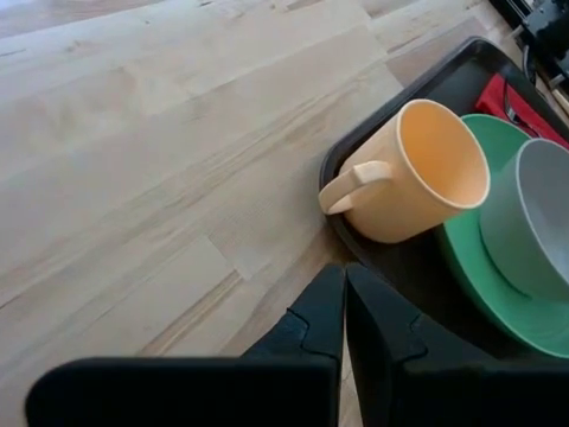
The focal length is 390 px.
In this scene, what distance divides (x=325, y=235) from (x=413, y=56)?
29.2 cm

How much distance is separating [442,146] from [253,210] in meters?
0.16

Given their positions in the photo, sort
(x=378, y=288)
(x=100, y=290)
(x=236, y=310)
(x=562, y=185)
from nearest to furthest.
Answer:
(x=378, y=288)
(x=100, y=290)
(x=236, y=310)
(x=562, y=185)

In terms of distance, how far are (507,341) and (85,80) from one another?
407mm

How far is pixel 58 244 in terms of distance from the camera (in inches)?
8.82

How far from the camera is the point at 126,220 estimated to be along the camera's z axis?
24.5cm

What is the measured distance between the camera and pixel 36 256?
0.713 feet

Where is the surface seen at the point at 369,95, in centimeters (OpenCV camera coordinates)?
(8.9, -12.3, 39.6)

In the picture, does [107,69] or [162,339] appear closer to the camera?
[162,339]

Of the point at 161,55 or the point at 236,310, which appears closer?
the point at 236,310

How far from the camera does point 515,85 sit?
0.54 meters

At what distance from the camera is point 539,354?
34.5 cm

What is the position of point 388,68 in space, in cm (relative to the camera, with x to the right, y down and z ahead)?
(11.9, -16.5, 43.0)

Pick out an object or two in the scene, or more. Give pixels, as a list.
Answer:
- cup (416, 174)

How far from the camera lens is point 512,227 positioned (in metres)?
0.32

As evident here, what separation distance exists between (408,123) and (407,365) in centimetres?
27.0

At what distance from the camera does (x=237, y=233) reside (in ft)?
0.90

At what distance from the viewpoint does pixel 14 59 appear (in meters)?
0.26
